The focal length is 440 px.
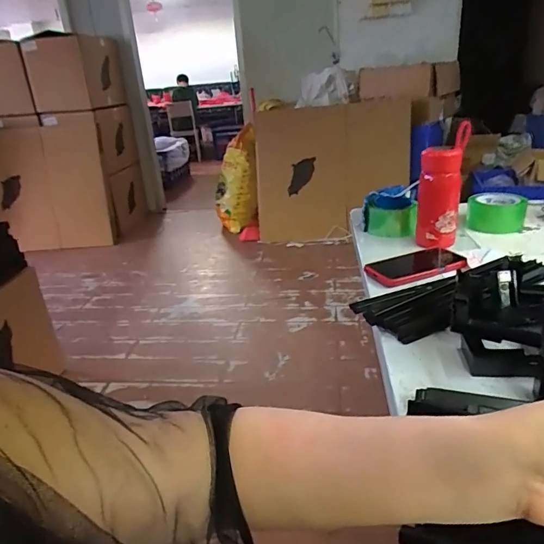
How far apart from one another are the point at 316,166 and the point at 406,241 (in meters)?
1.943

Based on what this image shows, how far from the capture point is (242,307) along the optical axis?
213.6 cm

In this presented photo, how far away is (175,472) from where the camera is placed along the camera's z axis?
0.923ft

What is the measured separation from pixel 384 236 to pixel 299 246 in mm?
1874

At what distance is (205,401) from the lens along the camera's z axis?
36.3 cm

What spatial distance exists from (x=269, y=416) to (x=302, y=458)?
0.050 meters

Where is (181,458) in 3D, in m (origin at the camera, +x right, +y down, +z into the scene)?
(-0.060, 0.124, 0.289)

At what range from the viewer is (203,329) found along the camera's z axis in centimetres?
197.1

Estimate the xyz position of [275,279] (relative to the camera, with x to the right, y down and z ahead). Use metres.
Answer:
(0.019, 0.043, 2.378)

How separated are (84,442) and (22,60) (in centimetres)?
248.5

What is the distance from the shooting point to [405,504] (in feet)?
0.862

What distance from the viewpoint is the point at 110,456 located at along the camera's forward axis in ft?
0.801

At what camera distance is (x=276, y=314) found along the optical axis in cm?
205.8

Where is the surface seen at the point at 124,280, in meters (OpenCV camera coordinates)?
(-0.827, 0.047, 2.450)

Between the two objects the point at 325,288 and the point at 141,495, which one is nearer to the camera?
the point at 141,495

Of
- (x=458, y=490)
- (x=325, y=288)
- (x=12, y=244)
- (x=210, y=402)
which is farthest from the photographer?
(x=325, y=288)

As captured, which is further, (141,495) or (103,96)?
(103,96)

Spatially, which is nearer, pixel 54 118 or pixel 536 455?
pixel 536 455

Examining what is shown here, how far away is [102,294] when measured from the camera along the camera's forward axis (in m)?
2.304

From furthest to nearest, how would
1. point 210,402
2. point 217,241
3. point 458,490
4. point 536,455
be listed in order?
point 217,241, point 210,402, point 458,490, point 536,455

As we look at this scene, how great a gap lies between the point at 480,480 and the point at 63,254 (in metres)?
2.847

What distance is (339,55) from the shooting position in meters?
2.479

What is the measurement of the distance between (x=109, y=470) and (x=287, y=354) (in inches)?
62.46
